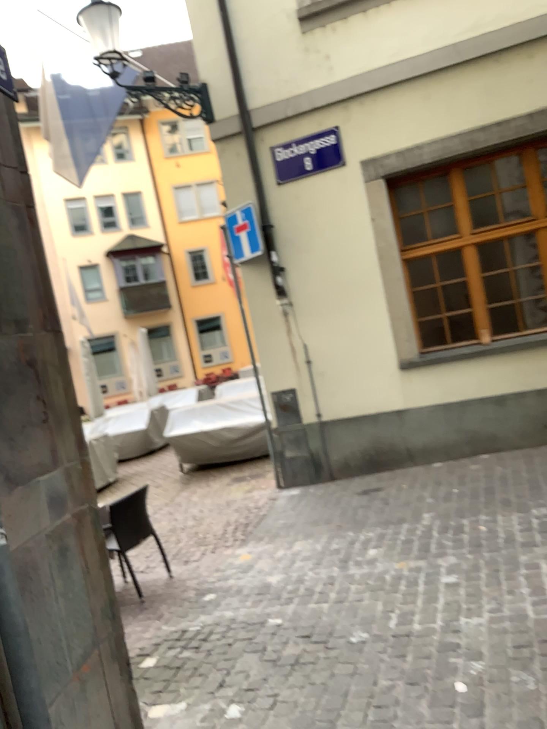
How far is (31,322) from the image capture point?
235 centimetres

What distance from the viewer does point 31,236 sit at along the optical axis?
7.96 ft

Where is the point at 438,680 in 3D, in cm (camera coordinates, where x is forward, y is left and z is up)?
(266, -71, -138)

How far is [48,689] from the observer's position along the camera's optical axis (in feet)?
6.65

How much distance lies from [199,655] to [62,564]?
1.53 m

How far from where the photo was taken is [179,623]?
399 cm

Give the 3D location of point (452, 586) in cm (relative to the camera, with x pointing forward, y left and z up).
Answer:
(354, -103, -129)

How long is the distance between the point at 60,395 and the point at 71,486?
1.19ft

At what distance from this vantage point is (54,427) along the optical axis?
237 cm

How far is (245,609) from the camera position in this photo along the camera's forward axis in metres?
3.93

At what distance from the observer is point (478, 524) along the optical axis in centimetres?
444

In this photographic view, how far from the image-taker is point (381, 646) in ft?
10.0

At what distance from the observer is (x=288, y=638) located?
133 inches

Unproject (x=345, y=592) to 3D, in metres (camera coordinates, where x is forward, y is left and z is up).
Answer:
(3.82, -0.44, -1.43)
